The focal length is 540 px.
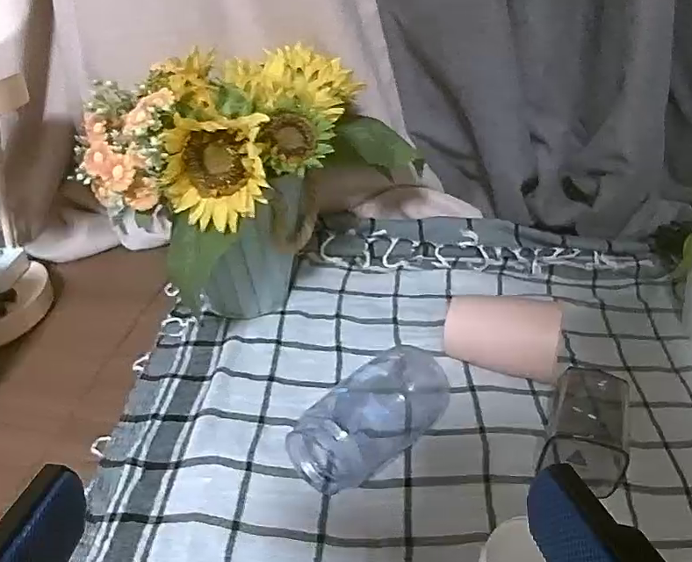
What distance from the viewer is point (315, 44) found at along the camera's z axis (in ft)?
1.841

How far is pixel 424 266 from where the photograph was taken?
0.644 m

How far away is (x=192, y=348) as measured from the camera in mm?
517

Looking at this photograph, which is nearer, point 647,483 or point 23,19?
point 647,483

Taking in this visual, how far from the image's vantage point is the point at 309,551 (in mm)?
329

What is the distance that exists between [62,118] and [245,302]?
1.279ft

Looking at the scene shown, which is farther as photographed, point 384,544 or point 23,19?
point 23,19

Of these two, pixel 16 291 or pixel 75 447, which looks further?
pixel 16 291

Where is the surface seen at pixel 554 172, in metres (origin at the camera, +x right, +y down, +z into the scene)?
(0.253, -0.133, 0.612)

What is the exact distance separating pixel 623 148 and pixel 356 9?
1.114 ft

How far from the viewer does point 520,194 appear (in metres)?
0.634

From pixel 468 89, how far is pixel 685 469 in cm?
44.8

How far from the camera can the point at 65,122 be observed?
0.652 metres

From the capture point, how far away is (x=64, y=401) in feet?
1.488

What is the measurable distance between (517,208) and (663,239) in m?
0.209

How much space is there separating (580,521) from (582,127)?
0.596 meters

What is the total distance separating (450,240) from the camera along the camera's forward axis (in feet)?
2.148

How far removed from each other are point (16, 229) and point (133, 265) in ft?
0.647

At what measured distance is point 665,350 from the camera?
508 millimetres

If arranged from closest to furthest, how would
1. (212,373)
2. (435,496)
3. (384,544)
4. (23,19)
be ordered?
(384,544), (435,496), (212,373), (23,19)

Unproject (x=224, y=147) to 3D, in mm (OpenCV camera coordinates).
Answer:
(-93, -104, 403)

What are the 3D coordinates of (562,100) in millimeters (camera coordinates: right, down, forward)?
(252, -210, 568)

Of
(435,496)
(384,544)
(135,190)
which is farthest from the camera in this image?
(135,190)
